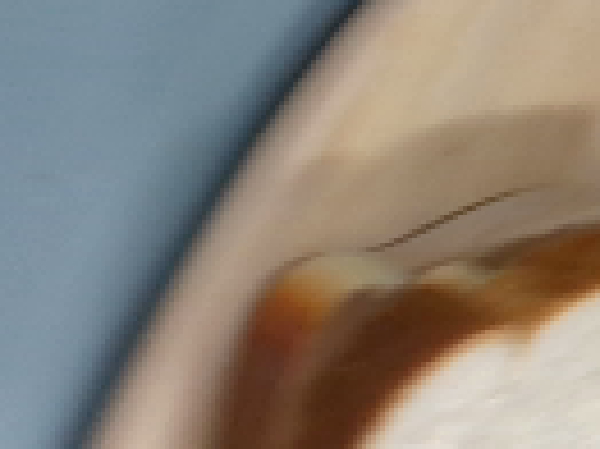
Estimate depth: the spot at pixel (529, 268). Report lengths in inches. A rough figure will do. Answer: Roughly 8 inches
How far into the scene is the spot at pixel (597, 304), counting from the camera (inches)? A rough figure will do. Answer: Roughly 8 inches
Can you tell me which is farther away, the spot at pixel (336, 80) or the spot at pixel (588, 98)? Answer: The spot at pixel (588, 98)
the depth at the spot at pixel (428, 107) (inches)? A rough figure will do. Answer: Roughly 9 inches
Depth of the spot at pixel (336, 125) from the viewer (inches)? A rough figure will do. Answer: Roughly 9 inches
